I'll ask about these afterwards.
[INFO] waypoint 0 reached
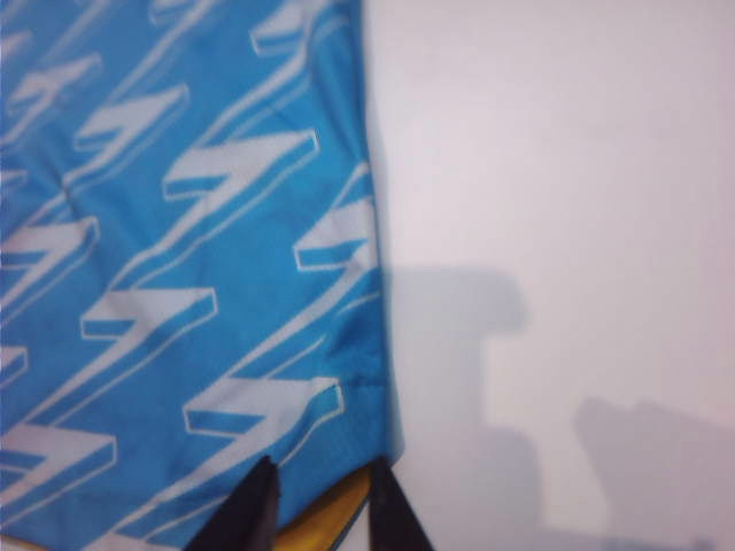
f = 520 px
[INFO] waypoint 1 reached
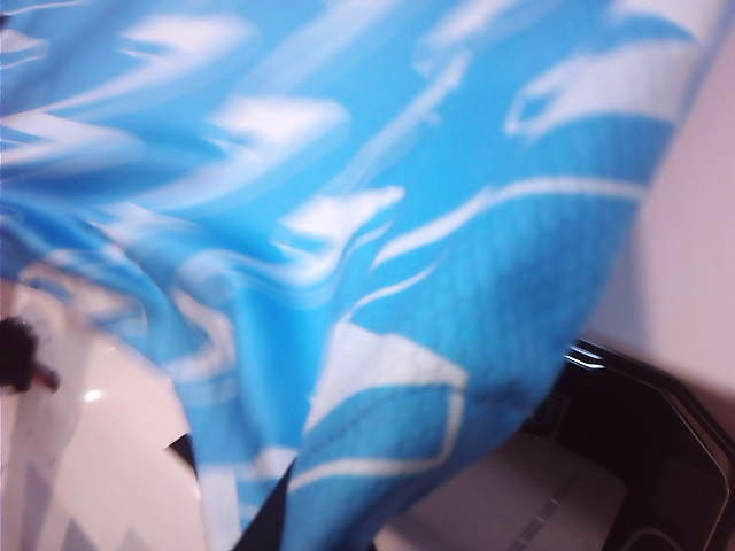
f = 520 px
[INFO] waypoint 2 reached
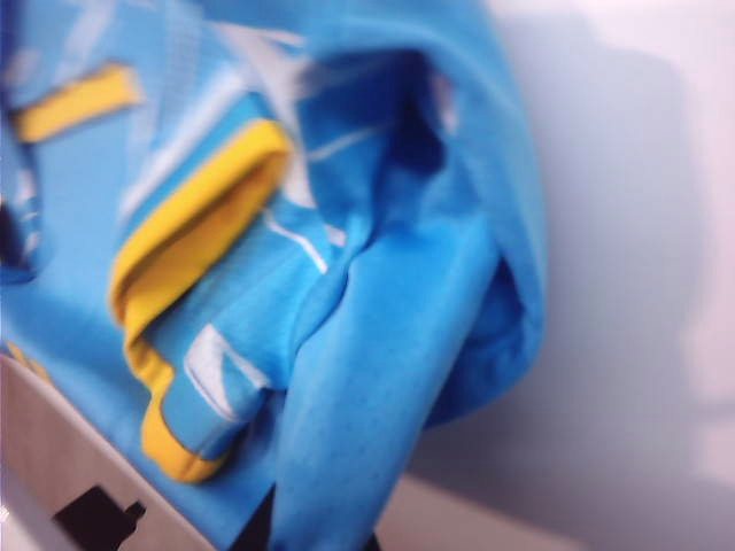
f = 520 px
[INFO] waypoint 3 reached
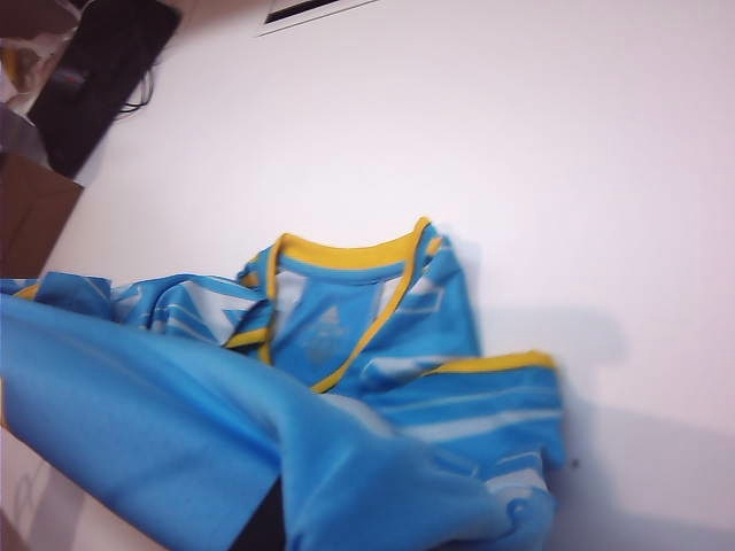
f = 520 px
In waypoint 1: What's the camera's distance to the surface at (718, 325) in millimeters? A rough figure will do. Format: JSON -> {"estimate_mm": 176}
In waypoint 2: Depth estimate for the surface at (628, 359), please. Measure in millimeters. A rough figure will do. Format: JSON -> {"estimate_mm": 113}
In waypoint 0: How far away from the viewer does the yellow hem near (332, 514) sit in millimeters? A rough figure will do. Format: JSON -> {"estimate_mm": 206}
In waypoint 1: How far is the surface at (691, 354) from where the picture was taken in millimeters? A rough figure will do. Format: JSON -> {"estimate_mm": 181}
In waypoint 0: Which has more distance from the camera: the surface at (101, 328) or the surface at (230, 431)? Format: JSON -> {"estimate": "surface at (101, 328)"}
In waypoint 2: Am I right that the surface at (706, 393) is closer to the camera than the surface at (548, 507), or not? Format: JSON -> {"estimate": true}
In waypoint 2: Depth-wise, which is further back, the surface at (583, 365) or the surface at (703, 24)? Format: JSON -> {"estimate": "surface at (583, 365)"}
